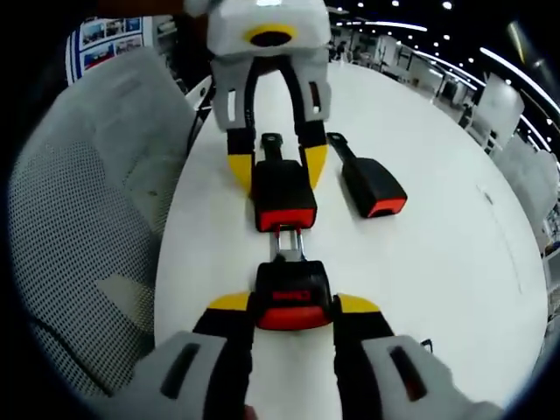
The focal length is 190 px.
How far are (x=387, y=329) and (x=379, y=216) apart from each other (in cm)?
13.2

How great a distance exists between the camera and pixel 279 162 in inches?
7.04

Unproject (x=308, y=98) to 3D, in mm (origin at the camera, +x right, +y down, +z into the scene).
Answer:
(18, -94, 128)

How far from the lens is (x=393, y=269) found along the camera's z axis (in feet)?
0.474

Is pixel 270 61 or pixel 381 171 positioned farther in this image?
pixel 381 171

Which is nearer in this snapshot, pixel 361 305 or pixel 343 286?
pixel 361 305

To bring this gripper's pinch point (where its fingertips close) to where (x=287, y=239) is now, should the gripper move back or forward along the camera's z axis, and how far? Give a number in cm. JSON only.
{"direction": "forward", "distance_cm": 3.1}

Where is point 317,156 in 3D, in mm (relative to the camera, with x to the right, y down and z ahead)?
(28, -51, 156)

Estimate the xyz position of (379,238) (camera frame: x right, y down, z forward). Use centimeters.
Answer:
(9.1, 2.3, 16.3)

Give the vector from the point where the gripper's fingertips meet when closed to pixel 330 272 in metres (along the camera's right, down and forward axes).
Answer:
(0.032, -0.015, 0.016)

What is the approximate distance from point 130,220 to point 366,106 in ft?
1.707

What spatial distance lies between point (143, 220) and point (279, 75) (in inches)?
24.12

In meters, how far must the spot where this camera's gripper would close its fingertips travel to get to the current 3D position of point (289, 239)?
0.051

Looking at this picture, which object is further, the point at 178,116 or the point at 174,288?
the point at 178,116

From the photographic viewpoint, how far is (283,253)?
0.456 ft

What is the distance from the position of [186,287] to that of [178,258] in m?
0.027

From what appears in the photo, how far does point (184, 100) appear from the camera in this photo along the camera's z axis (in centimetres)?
22.9

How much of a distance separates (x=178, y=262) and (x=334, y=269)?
13.1 cm

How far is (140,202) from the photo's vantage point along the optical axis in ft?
0.486

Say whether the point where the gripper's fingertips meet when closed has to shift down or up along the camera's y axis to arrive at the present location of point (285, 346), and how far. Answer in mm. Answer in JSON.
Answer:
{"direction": "down", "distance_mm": 31}

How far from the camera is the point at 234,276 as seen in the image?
134 millimetres

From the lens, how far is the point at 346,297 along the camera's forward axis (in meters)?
0.099

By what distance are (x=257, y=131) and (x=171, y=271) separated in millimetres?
219

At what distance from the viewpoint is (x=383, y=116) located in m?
0.359

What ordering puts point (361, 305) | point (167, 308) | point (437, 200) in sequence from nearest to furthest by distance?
point (361, 305) < point (167, 308) < point (437, 200)

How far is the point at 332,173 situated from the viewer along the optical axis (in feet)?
0.687

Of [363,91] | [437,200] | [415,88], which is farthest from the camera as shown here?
[415,88]
